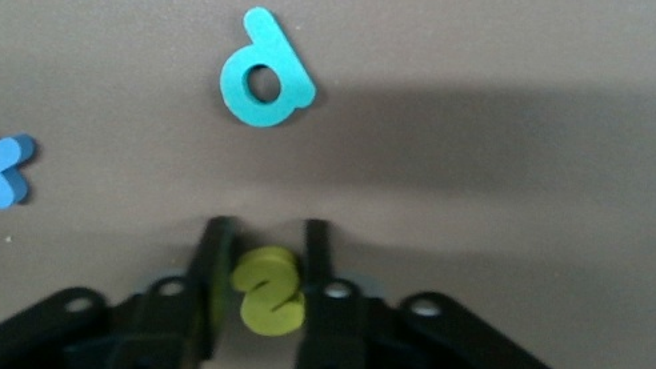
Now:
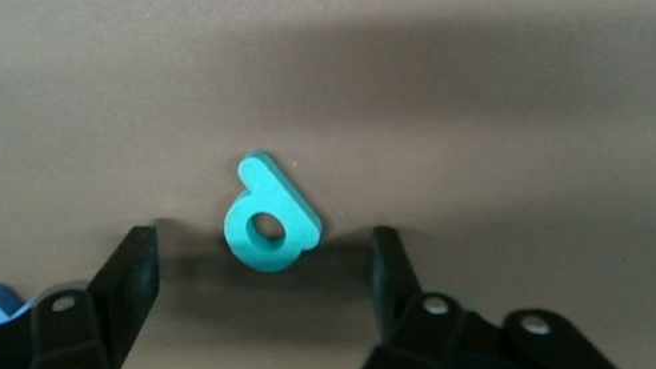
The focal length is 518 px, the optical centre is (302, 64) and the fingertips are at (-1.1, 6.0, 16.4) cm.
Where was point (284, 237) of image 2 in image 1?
[277, 97]
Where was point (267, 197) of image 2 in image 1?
[268, 49]
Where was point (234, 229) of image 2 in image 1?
[231, 78]
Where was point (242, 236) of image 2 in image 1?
[237, 88]
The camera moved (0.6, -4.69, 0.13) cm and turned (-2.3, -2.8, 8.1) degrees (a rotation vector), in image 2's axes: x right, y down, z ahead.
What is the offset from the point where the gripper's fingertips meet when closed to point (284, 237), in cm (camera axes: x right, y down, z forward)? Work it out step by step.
Match in image 1: (277, 97)
Lens distortion: small
With the camera's turn undone = (277, 97) rotated by (2.3, 2.8, -8.1) degrees = (306, 78)
Parallax in y = 78 - 237 = -159 px
Pixels from centre = 78 - 64 = 14 px
Depth = (focal length * move down - pixels from centre * move ahead) / parallax = (518 * (-4.69) - 14 * 0.13) / (-159) = (-2429.42 - 1.82) / (-159) = -2431.24 / (-159) = 15.3 cm
Right of the camera = (x - centre x) * depth / focal length = (284 - 302) * 15.3 / 518 = -0.5 cm
Down from the camera = (y - centre y) * depth / focal length = (237 - 64) * 15.3 / 518 = 5.1 cm
From the fingertips = (right, down, depth) - fingertips = (-0.5, 5.1, 15.3) - (-1.1, 6.0, 16.4) = (0.6, -0.9, -1.1) cm
Would the fingertips close on that exact spot? yes
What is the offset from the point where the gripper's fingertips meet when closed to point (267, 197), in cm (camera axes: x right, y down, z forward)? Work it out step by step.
Match in image 1: (268, 49)
Lens distortion: small
With the camera's turn undone = (268, 49) rotated by (2.3, 2.8, -8.1) degrees = (290, 31)
Parallax in y = 31 - 197 = -166 px
Pixels from centre = 31 - 64 = -33 px
Depth = (focal length * move down - pixels from centre * move ahead) / parallax = (518 * (-4.69) - (-33) * 0.13) / (-166) = (-2429.42 - (-4.29)) / (-166) = -2425.13 / (-166) = 14.6 cm
Right of the camera = (x - centre x) * depth / focal length = (267 - 302) * 14.6 / 518 = -1.0 cm
Down from the camera = (y - centre y) * depth / focal length = (197 - 64) * 14.6 / 518 = 3.7 cm
From the fingertips = (right, down, depth) - fingertips = (-1.0, 3.7, 14.6) - (-1.1, 6.0, 16.4) = (0.1, -2.3, -1.8) cm
Would the fingertips close on that exact spot? no
